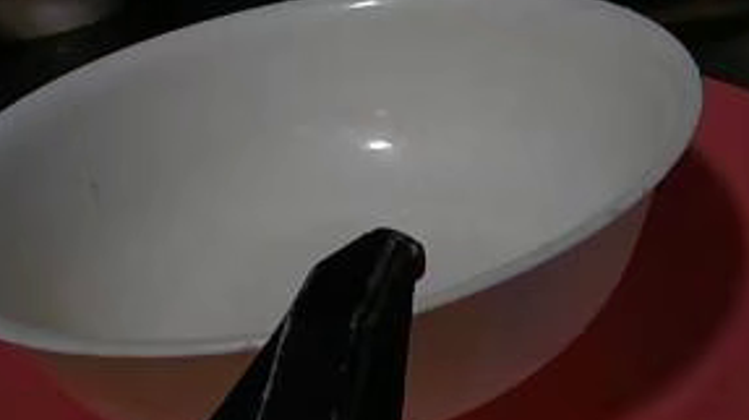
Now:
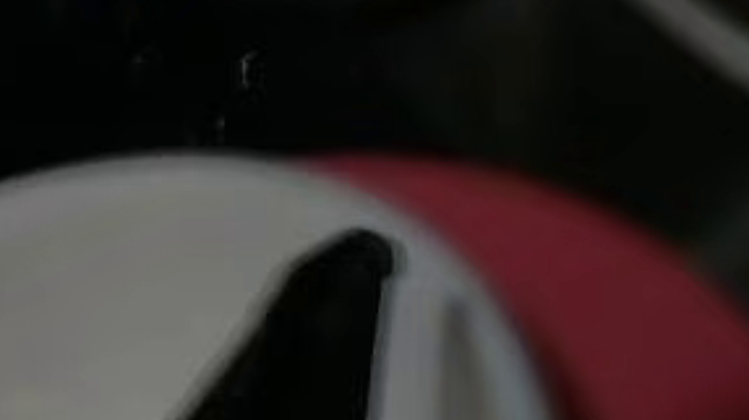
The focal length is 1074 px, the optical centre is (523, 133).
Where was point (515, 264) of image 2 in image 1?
[707, 127]
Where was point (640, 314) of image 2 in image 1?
out of view
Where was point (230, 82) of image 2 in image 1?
hidden
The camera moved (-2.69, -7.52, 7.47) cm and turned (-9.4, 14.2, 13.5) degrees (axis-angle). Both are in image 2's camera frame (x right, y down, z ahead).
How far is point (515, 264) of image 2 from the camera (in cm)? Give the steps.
In image 1: (707, 127)
Lens distortion: small
Without the rotation = (707, 127) rotated by (9.4, -14.2, -13.5) degrees = (414, -61)
Disparity in y = -61 - 264 = -325 px
Pixels from centre = -61 - 133 = -194 px
Depth = (focal length × move down - pixels from centre × move ahead) / disparity = (1074 × (-7.52) - (-194) × 7.47) / (-325) = (-8076.48 - (-1449.18)) / (-325) = -6627.3 / (-325) = 20.4 cm
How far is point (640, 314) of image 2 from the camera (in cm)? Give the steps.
In image 1: out of view, so can't triangulate
Estimated depth ≈ 18.9 cm
